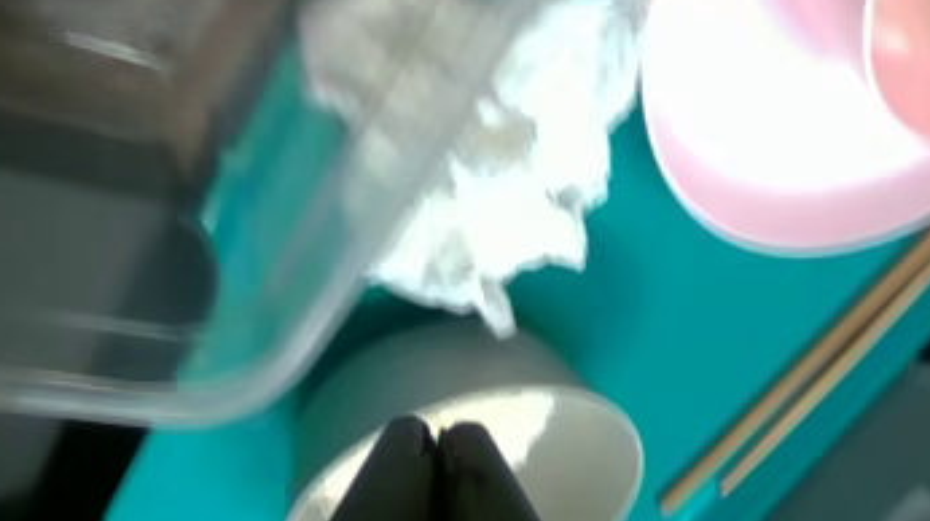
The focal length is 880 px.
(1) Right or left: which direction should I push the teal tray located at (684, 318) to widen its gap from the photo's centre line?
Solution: right
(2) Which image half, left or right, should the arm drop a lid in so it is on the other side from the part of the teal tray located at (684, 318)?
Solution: left
